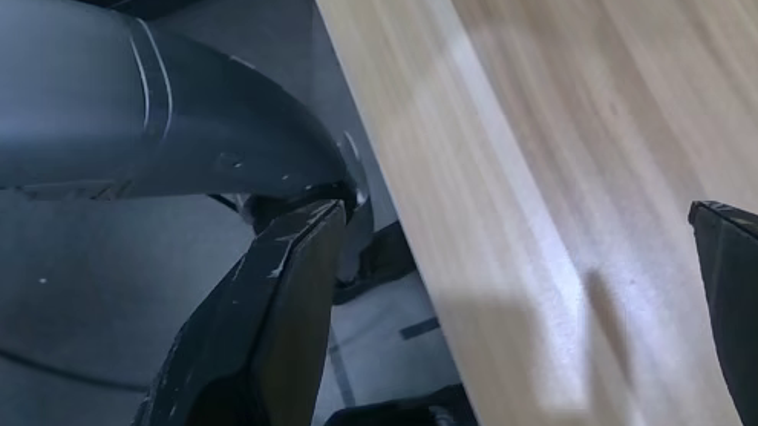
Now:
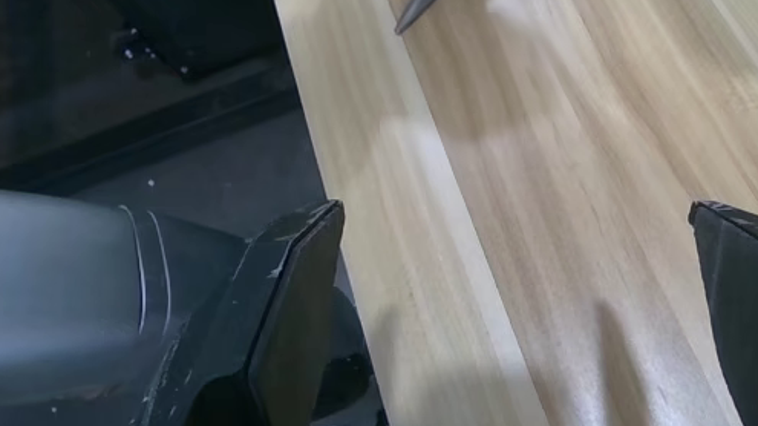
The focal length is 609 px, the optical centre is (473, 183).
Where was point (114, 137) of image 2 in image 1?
hidden
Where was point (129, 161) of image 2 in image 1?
hidden
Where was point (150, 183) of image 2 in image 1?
hidden
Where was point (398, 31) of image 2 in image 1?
out of view
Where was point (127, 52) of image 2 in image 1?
out of view
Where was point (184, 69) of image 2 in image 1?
out of view
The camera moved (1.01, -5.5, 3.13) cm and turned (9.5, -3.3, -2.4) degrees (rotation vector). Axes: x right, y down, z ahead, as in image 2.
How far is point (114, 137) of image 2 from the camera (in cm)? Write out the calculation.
In image 1: hidden, so can't triangulate
Depth by eye ~ 97.8 cm
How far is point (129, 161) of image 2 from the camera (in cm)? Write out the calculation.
In image 1: hidden, so can't triangulate
Depth by eye ~ 98.7 cm
